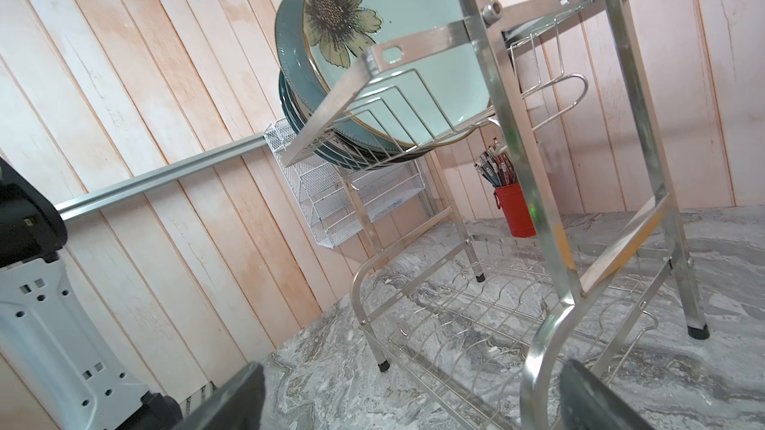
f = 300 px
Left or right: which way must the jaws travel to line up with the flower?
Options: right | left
left
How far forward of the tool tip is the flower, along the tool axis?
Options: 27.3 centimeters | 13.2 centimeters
27.3 centimeters
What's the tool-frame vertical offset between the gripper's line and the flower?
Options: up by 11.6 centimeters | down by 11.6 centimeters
up by 11.6 centimeters
